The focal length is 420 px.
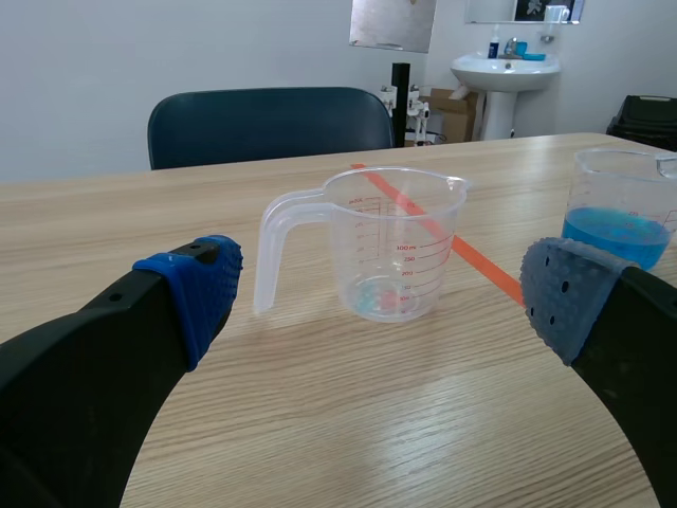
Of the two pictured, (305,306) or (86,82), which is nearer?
(305,306)

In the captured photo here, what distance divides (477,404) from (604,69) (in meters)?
3.015

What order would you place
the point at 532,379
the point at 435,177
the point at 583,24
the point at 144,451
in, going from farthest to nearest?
the point at 583,24 > the point at 435,177 > the point at 532,379 > the point at 144,451

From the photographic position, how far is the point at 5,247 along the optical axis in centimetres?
38.2

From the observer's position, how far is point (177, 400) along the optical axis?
227 mm

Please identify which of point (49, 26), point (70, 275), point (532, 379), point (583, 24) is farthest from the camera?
point (583, 24)

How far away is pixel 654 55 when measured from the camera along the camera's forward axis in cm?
246.0

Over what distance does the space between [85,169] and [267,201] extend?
3.969ft

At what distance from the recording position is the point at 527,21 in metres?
2.423

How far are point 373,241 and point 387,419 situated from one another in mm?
98

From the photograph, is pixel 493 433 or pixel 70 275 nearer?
pixel 493 433

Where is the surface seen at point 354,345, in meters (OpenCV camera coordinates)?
(0.008, 0.054, 0.268)

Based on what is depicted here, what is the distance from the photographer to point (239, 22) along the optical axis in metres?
1.499

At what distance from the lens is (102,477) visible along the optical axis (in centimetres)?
7.3

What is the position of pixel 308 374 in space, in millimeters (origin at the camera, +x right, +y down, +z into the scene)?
(-20, 67, 246)

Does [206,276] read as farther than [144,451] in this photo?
No

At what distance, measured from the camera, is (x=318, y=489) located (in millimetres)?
184

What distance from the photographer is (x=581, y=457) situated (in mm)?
198

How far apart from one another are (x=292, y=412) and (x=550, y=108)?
9.709ft

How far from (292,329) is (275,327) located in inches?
0.47

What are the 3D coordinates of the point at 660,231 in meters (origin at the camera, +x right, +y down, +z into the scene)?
(0.250, -0.024, 0.322)

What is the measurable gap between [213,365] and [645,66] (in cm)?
319.4

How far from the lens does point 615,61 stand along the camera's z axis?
2.486m
